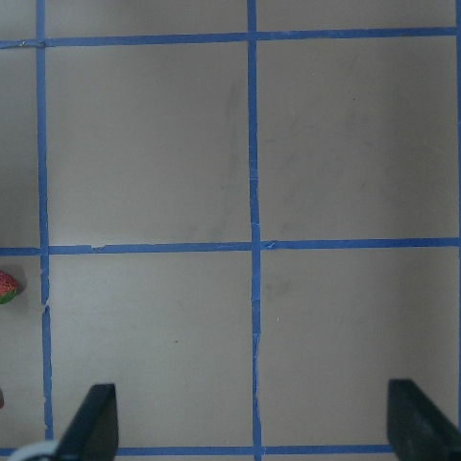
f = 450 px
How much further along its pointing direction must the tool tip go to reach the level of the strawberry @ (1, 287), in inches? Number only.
12.7
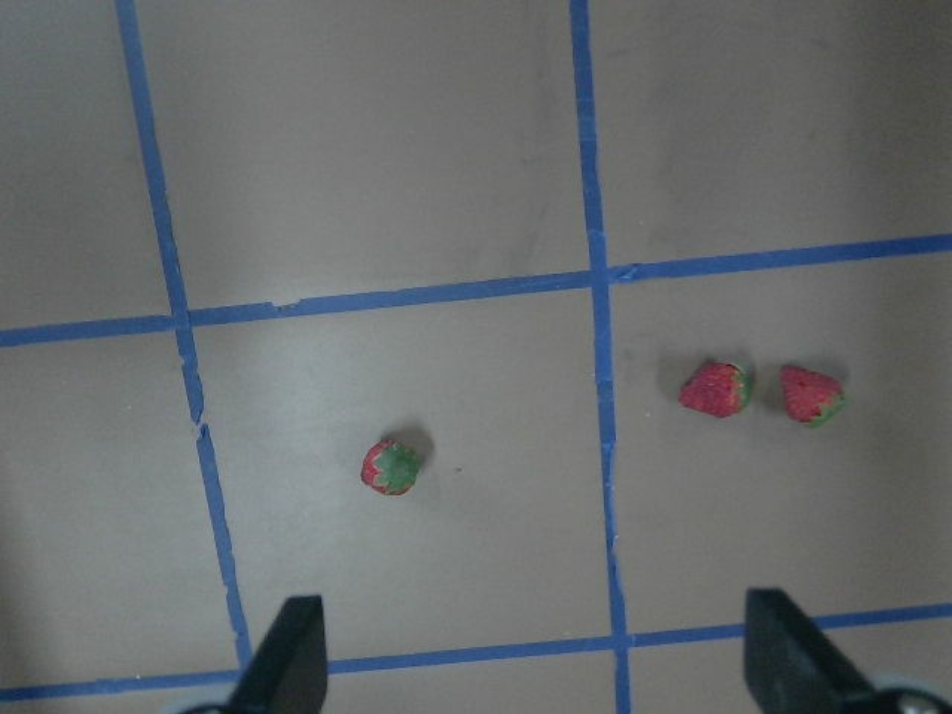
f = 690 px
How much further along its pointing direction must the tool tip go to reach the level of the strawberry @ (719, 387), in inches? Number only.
9.1
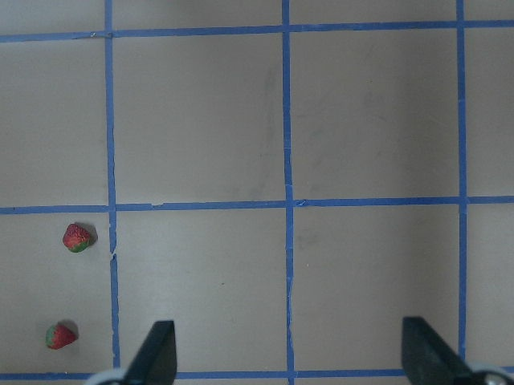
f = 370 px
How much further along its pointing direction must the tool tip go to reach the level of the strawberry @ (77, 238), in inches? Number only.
12.7
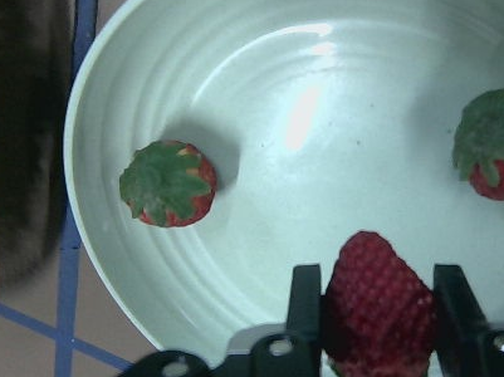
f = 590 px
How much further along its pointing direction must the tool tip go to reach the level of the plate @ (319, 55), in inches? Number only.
1.2
